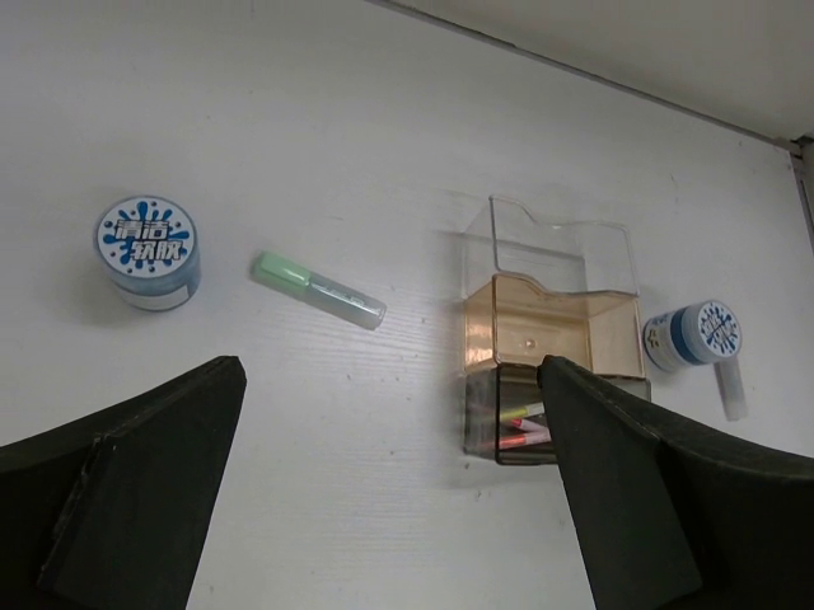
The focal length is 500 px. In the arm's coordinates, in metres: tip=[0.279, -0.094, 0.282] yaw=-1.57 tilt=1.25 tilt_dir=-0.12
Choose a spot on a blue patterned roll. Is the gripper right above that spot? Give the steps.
Blue patterned roll: pixel (145, 238)
Going straight down, the gripper lands at: (281, 440)
Offset right in the picture ≈ -0.108 m
Offset up in the picture ≈ 0.121 m
Picture right, in the arm's axes = (cos(yaw), sin(yaw)) = (cos(-1.57), sin(-1.57)) = (0.001, -1.000)
Picture up, in the arm's axes = (-sin(yaw), cos(yaw)) = (1.000, 0.001)
Move = offset right × picture right + offset up × picture up = -0.108 × (0.001, -1.000) + 0.121 × (1.000, 0.001) = (0.121, 0.108) m
Target = tip + move = (0.279, -0.094) + (0.121, 0.108) = (0.400, 0.014) m
Length of the move = √(0.121² + 0.108²) = 0.162 m
Lined up (within 0.02 m)? 0.162 ≥ 0.02, so no
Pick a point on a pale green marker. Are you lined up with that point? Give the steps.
Pale green marker: pixel (275, 272)
Going straight down, the gripper lands at: (281, 440)
Offset right in the picture ≈ -0.018 m
Offset up in the picture ≈ 0.132 m
Picture right, in the arm's axes = (cos(yaw), sin(yaw)) = (cos(-1.57), sin(-1.57)) = (0.001, -1.000)
Picture up, in the arm's axes = (-sin(yaw), cos(yaw)) = (1.000, 0.001)
Move = offset right × picture right + offset up × picture up = -0.018 × (0.001, -1.000) + 0.132 × (1.000, 0.001) = (0.132, 0.018) m
Target = tip + move = (0.279, -0.094) + (0.132, 0.018) = (0.411, -0.076) m
Length of the move = √(0.132² + 0.018²) = 0.133 m
Lined up (within 0.02 m)? 0.133 ≥ 0.02, so no
